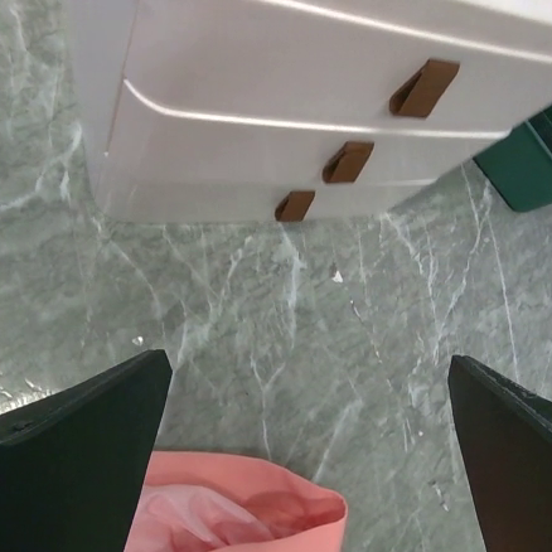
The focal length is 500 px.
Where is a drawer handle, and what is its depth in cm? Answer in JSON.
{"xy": [420, 93], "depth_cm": 24.8}
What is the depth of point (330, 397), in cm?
41.1
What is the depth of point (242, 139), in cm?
26.5
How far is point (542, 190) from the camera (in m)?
0.533
